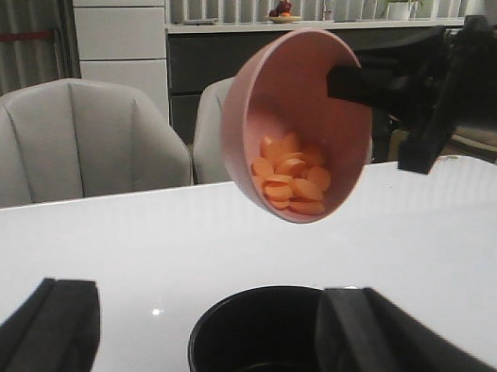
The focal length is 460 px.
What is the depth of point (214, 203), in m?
0.858
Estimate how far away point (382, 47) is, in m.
0.328
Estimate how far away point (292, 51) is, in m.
0.312
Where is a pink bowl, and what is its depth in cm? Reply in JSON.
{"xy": [277, 98], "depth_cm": 34.9}
